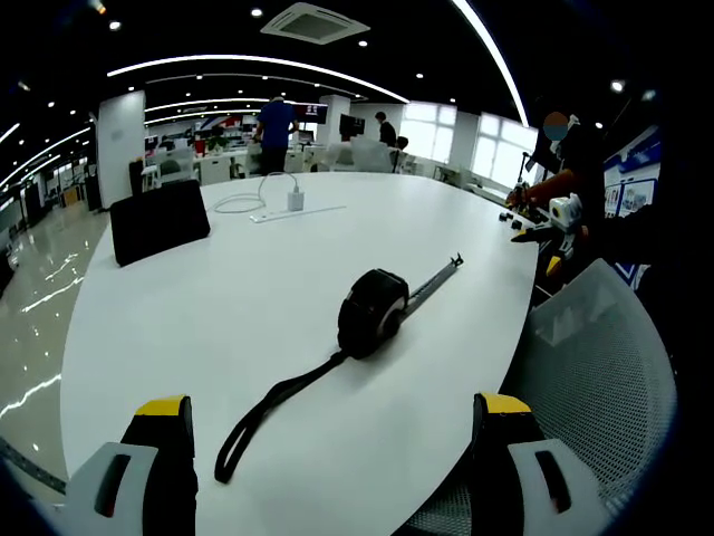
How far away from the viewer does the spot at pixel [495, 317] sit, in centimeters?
Approximately 33.8 cm.
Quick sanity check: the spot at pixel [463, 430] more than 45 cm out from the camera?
No
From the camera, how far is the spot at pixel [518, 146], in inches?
135.2 in from the camera.
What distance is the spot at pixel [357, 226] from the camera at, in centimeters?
The depth is 58.3 cm.
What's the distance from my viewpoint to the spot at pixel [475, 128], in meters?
It's 3.946 m away.
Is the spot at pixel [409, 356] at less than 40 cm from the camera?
Yes
